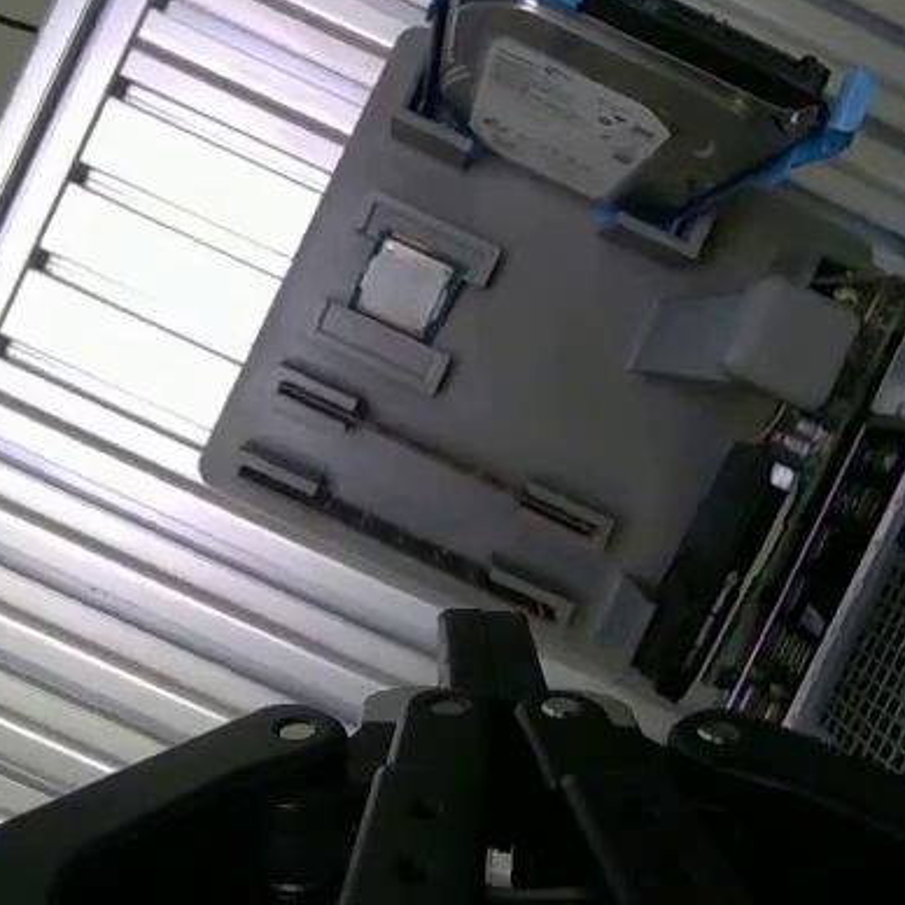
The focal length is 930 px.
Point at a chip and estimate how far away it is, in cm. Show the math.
Pixel: (407, 281)
Endpoints: (368, 268), (445, 307)
Size in pixels = sqrt((445 - 368)^2 + (307 - 268)^2) = 86 px
True size: about 3.4 cm
Depth = focal length * true size / size in pixels = 930 * 3.4 / 86 = 36.8 cm
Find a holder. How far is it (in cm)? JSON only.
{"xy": [605, 397], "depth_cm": 37.5}
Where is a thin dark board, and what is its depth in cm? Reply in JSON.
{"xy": [733, 567], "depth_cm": 30.5}
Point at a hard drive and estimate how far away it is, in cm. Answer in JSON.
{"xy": [570, 113], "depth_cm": 28.4}
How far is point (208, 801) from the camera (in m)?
0.09
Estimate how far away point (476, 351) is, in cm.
37.4
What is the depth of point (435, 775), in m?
0.09
